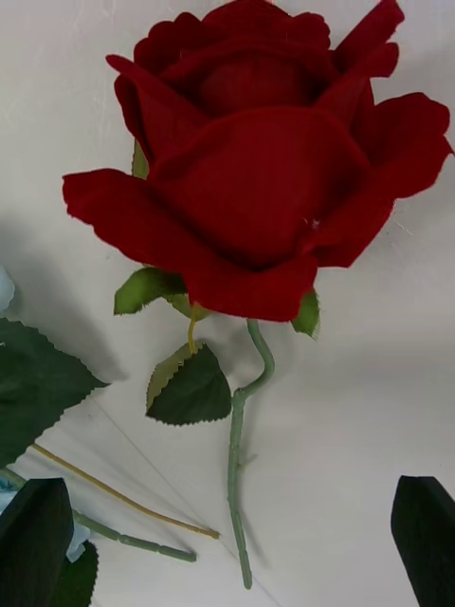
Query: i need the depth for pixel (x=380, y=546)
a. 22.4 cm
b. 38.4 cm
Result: a
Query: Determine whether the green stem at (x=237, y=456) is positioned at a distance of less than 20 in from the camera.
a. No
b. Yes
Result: b
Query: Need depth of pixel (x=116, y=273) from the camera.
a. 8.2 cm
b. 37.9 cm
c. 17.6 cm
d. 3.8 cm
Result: c
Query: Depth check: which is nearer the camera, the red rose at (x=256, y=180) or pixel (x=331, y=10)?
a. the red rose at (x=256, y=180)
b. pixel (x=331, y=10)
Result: a
